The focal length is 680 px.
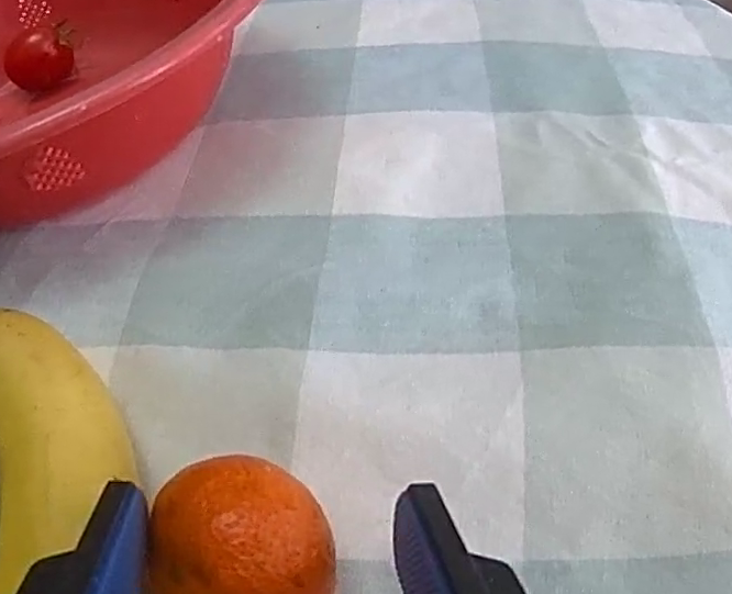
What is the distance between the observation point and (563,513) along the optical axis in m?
0.136

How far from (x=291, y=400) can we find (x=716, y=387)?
0.350 ft

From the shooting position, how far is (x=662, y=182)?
0.203 metres

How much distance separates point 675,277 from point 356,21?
0.185m

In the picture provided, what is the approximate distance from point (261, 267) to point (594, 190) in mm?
105

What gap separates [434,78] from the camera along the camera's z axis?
249 millimetres

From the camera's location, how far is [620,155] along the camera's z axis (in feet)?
0.697

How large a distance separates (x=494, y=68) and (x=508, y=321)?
12.5cm

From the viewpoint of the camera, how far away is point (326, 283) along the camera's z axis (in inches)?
7.24

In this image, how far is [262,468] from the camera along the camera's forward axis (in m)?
0.120

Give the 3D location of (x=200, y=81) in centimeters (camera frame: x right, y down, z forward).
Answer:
(-5.1, -6.9, 20.3)

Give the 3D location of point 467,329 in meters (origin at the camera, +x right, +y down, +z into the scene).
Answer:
(0.026, 0.008, 0.170)

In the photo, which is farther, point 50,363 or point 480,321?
point 480,321

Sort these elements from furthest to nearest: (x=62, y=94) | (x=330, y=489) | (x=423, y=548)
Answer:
(x=62, y=94), (x=330, y=489), (x=423, y=548)

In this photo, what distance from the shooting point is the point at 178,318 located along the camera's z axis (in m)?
0.180

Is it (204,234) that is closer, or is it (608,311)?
(608,311)

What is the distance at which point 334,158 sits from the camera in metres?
0.220

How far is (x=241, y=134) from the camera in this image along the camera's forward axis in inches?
9.25

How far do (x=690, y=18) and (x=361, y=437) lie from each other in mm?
266

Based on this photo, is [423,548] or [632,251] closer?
[423,548]

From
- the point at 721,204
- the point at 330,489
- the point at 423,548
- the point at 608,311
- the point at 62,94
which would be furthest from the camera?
the point at 62,94

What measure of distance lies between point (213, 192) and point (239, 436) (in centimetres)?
9.3

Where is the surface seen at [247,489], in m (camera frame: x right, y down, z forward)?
(-0.020, 0.034, 0.113)
